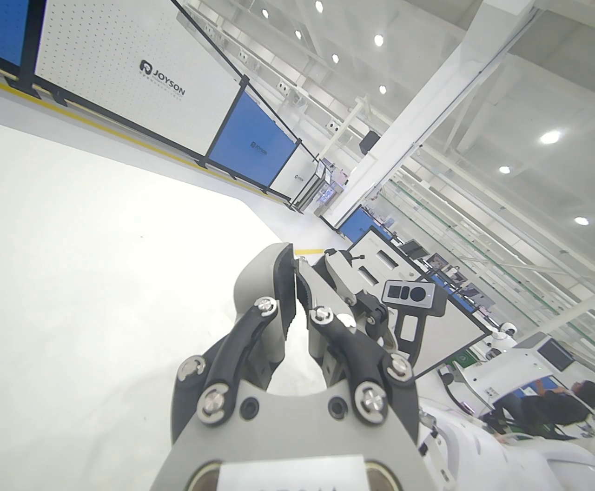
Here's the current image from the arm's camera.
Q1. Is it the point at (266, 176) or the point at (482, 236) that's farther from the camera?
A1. The point at (482, 236).

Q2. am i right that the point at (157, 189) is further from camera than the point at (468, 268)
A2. No.

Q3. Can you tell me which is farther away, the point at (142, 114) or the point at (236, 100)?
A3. The point at (236, 100).

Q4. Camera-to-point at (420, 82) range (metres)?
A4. 3.30 m.

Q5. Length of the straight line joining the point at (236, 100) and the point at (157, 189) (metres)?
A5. 2.22 m.

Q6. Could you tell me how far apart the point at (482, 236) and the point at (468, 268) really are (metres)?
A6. 0.75 m.

